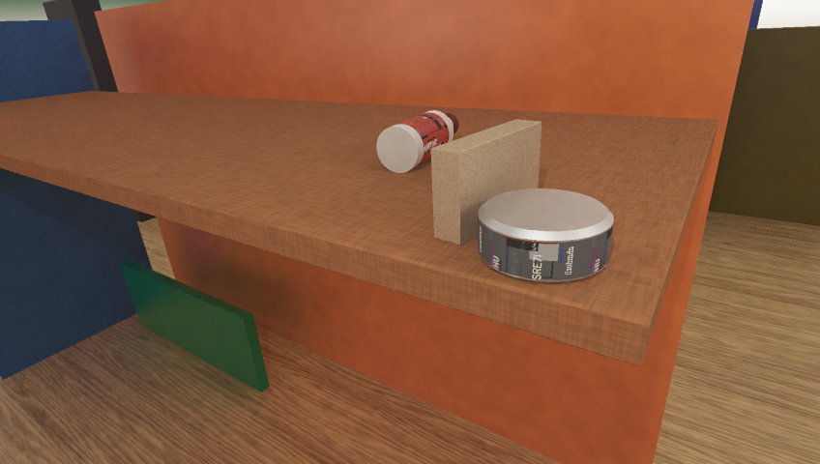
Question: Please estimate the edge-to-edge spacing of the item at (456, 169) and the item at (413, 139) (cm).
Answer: 11.7

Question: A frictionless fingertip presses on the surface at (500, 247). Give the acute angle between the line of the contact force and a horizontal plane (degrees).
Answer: 0

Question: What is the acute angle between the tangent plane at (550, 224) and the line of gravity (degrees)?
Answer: 90

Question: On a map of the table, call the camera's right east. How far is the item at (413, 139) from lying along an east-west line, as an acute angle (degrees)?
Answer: 63

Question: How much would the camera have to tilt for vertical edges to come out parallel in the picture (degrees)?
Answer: 24

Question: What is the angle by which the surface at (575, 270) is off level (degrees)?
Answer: 90

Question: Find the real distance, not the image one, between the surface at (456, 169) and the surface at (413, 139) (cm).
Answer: 18.6

